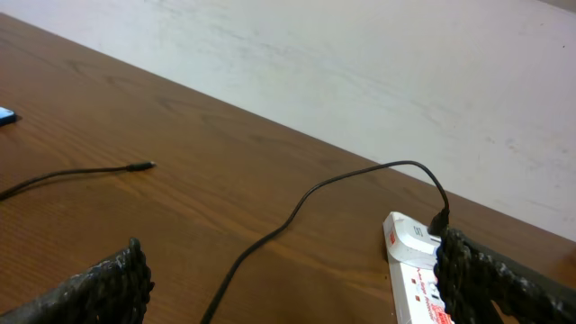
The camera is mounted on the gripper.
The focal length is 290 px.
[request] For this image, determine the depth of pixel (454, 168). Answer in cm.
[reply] 59.5
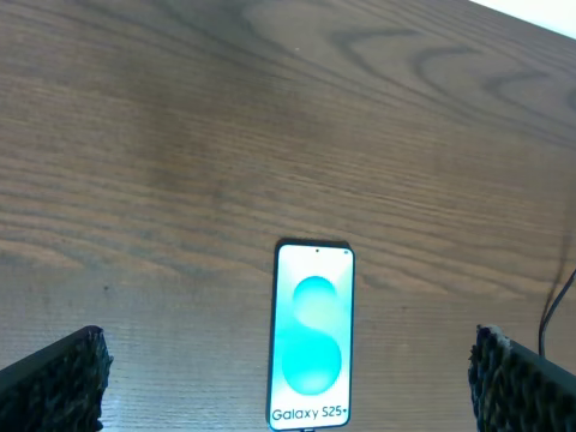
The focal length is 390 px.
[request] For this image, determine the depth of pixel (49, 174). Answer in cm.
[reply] 30.1
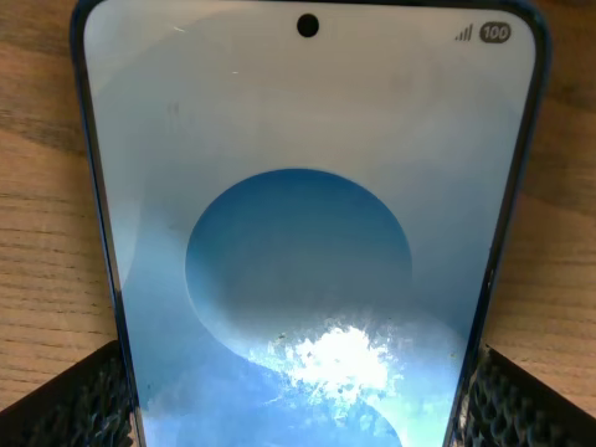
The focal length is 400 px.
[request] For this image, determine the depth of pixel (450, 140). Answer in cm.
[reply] 6.5
